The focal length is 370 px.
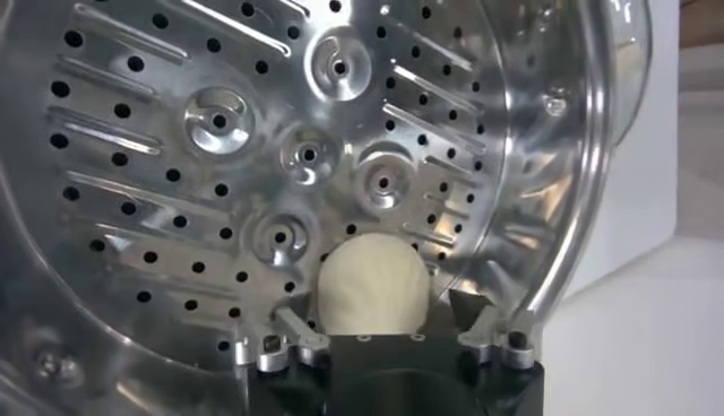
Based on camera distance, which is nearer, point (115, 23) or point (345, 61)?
point (115, 23)

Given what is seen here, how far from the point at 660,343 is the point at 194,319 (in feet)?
1.759

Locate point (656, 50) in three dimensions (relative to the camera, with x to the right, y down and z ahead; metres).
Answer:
(0.390, -0.220, 0.493)

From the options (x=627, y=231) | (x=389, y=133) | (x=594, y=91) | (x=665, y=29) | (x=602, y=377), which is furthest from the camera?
(x=627, y=231)

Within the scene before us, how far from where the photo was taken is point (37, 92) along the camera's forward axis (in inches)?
6.40

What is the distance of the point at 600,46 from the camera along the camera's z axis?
18.5 centimetres

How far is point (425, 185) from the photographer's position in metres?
0.248

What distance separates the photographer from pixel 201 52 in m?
0.183

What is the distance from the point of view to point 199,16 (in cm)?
17.9

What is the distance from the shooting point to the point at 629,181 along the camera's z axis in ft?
1.748

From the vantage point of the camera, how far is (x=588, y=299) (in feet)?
1.799

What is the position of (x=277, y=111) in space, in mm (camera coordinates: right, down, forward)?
(-47, -56, 203)

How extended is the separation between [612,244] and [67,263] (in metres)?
0.640

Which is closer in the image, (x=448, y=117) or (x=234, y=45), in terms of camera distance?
(x=234, y=45)

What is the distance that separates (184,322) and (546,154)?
0.786ft

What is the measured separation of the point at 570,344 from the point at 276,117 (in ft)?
1.596

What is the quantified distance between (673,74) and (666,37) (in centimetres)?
5.1

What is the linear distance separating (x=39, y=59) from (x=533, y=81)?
0.838 feet

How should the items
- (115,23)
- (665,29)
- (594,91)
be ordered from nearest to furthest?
(115,23) → (594,91) → (665,29)

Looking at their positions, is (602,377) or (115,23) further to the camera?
(602,377)

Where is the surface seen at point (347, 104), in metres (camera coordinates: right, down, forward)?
(-0.010, -0.064, 0.216)

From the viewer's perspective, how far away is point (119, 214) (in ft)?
0.617

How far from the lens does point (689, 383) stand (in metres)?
0.409
